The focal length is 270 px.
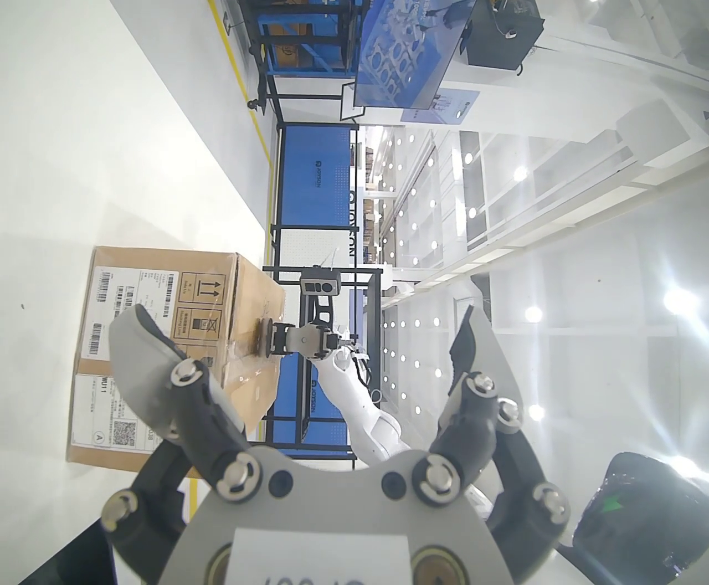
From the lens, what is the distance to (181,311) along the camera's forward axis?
275 millimetres

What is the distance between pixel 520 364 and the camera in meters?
4.401

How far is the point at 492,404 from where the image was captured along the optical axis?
7.5cm

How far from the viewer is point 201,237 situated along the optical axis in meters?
0.521

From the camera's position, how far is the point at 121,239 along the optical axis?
1.047 ft

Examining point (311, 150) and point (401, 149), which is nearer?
point (311, 150)

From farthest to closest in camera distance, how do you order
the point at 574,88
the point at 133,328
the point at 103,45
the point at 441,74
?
the point at 574,88 > the point at 441,74 > the point at 103,45 > the point at 133,328

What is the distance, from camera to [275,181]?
3.561m

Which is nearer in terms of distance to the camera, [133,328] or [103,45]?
[133,328]

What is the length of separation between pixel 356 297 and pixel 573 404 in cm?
374.8

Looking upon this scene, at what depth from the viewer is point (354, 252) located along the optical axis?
11.447 ft

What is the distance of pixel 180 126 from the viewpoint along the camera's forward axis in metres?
0.430

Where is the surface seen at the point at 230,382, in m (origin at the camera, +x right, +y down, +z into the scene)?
(-0.114, 0.089, 0.276)

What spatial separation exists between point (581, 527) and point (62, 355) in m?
0.839

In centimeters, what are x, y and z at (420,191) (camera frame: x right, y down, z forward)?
(173.8, -224.7, 557.4)

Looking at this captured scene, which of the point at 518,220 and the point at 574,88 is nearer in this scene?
the point at 574,88

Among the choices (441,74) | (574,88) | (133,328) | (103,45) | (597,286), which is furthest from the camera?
(597,286)

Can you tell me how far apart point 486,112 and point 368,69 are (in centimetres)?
194.4

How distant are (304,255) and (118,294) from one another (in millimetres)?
3243

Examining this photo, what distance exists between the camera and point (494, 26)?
2516mm

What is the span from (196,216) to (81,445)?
1.289 feet

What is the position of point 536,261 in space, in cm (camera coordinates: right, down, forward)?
(337.1, -60.8, 440.1)

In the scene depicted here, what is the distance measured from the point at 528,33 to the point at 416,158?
250.9 cm
